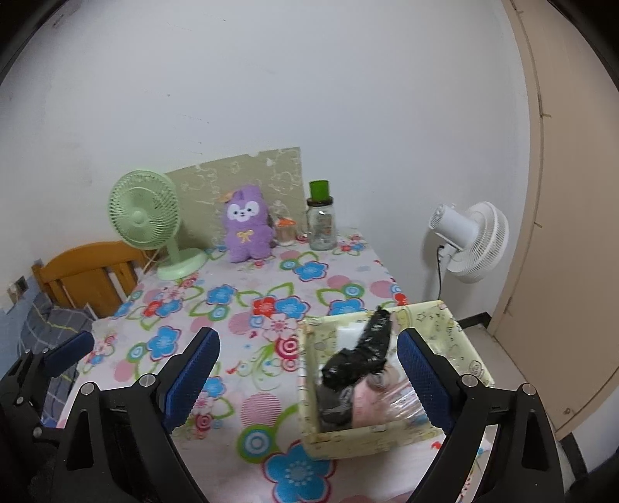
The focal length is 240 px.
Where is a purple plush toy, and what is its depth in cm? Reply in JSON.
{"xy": [246, 223], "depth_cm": 63.4}
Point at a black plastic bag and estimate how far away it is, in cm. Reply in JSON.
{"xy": [363, 348], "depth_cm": 23.3}
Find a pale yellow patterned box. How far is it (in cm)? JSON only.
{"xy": [387, 433], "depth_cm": 15.5}
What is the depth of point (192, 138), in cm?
59.6
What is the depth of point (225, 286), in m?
0.556
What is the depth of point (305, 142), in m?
0.649
